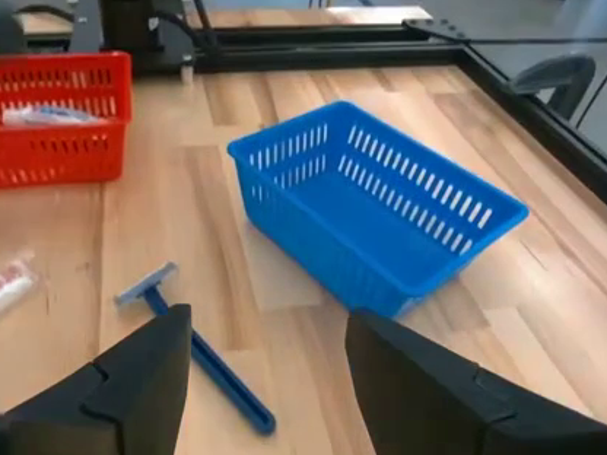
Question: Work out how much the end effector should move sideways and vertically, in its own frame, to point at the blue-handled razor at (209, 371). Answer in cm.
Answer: 2.5 cm to the left; 9.6 cm down.

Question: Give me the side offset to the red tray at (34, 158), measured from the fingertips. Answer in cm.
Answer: 15.3 cm to the left.

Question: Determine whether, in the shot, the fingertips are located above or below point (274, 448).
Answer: Above.

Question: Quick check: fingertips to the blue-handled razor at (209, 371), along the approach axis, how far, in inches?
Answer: About 4.4 in.

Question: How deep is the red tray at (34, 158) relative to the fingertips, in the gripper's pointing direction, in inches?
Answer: About 9.3 in.

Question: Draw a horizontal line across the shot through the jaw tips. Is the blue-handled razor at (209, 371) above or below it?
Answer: Below.

